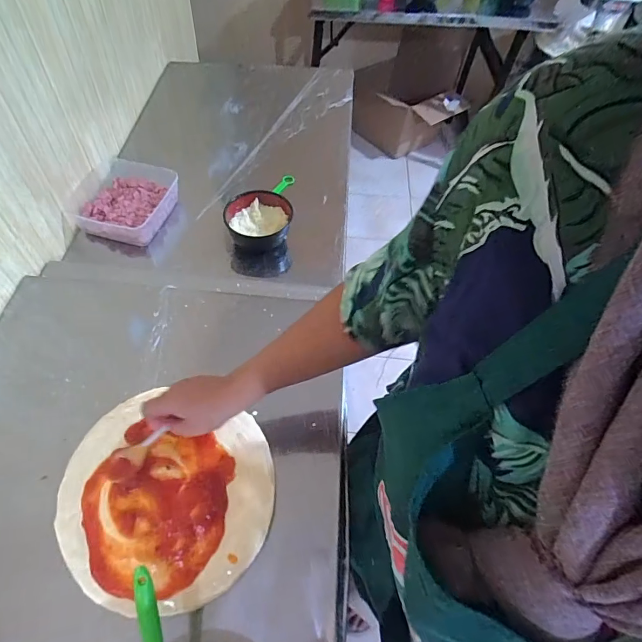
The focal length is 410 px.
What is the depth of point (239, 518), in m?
0.541
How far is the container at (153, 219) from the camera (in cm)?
93.6
